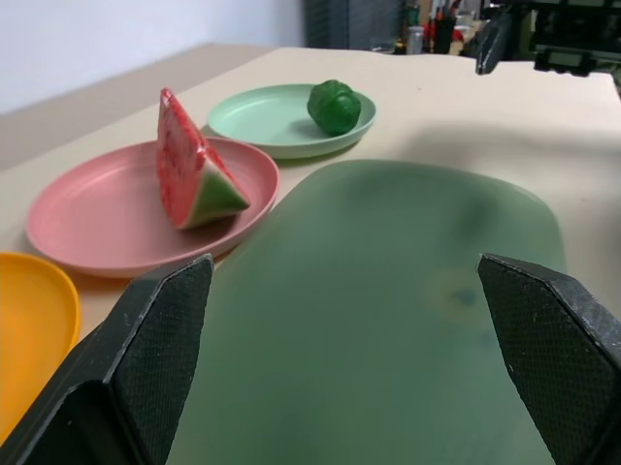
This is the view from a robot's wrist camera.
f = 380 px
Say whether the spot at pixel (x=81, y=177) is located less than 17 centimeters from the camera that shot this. No.
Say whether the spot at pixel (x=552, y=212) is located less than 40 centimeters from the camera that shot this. Yes.
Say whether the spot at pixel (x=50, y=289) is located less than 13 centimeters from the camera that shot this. No.
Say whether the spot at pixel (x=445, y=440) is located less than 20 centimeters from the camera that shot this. Yes.
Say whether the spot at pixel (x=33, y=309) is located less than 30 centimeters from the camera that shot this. Yes.
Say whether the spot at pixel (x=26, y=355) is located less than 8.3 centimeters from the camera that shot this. No.
